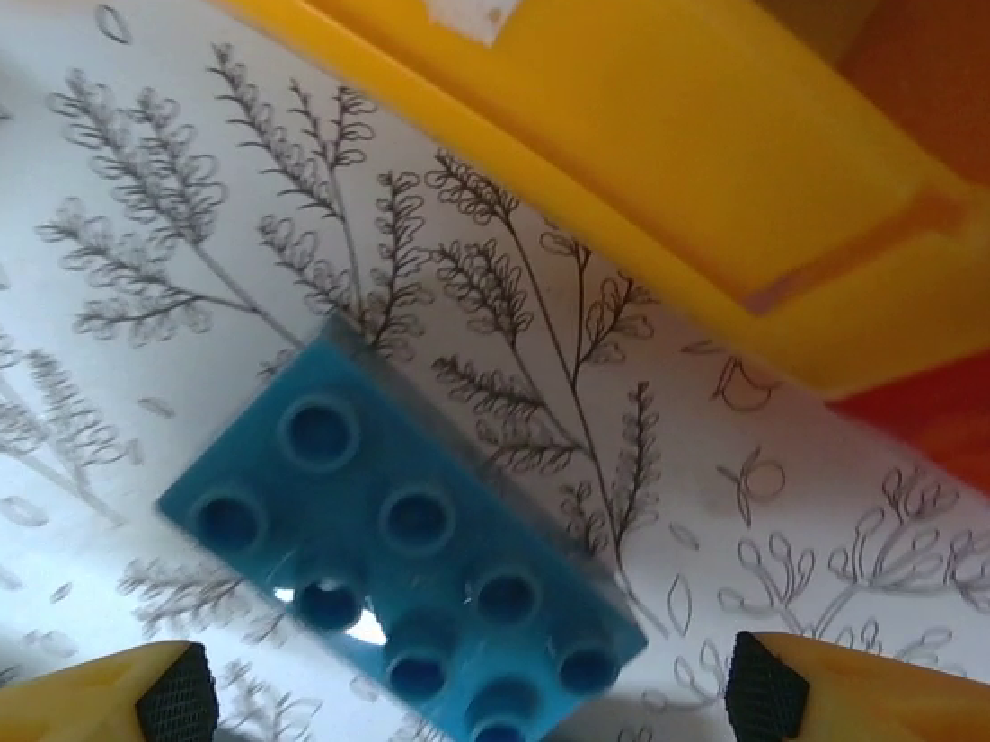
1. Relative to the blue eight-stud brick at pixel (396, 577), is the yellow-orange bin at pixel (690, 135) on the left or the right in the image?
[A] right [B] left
A
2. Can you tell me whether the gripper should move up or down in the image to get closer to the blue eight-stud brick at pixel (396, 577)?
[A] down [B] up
B
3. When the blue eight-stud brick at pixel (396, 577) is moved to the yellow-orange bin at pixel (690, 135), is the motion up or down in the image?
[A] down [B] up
B
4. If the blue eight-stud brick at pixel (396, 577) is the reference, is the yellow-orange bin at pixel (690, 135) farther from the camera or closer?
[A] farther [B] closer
B
